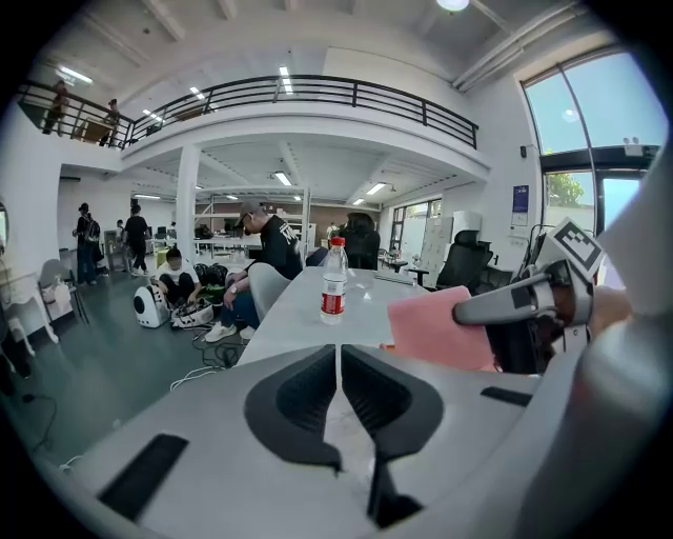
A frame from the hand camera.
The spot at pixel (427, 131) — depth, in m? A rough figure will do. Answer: about 1.8 metres
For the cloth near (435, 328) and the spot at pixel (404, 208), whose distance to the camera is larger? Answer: the spot at pixel (404, 208)
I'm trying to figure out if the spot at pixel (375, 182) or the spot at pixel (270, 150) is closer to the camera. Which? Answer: the spot at pixel (270, 150)
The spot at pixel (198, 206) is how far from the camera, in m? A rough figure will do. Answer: about 2.9 metres
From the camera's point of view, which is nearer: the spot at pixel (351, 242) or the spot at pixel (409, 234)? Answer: the spot at pixel (351, 242)
